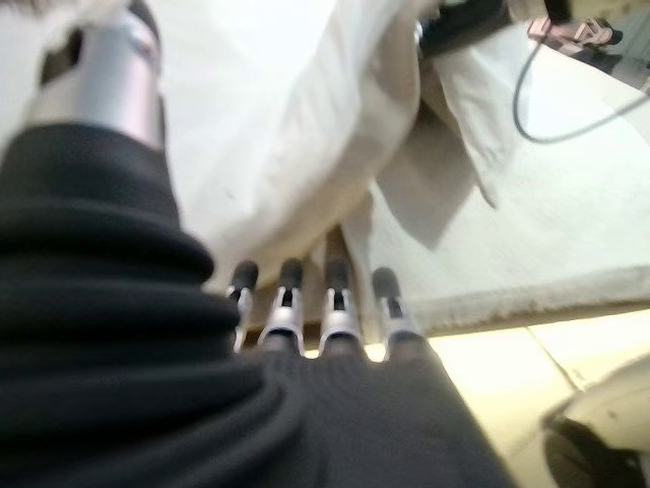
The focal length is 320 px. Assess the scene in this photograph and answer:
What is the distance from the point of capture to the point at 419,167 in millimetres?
463

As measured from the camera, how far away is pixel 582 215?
0.522 m

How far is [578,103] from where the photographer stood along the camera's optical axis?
65.1 cm

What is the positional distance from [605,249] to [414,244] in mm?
331

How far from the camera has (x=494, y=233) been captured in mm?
494

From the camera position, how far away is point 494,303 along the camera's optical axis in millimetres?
473

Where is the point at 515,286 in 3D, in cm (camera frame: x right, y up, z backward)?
(31.8, -9.4, -48.3)

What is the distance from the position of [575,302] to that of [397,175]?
33.8 cm

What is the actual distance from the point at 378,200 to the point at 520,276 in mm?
255

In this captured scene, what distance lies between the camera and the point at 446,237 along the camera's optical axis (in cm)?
47.7

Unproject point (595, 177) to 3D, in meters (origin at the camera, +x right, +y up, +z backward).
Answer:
(0.495, 0.076, -0.550)

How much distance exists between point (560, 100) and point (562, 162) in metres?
0.183

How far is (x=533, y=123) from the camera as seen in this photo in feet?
1.921

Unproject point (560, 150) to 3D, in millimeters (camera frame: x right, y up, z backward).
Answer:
(447, 124, -565)

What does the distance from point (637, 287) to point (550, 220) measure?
16.2 centimetres

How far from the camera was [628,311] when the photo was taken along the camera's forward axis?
20.69 inches

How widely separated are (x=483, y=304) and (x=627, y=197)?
32.8cm

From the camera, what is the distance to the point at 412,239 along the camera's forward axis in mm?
427
